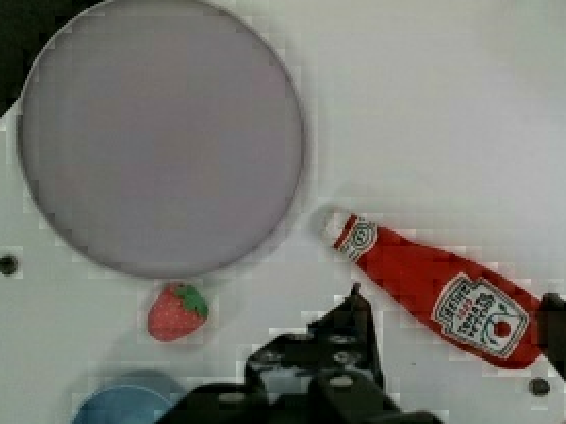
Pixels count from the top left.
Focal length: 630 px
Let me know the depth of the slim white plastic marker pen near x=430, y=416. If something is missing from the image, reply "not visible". not visible
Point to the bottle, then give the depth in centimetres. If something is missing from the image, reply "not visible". x=446, y=295, 51 cm
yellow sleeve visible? no
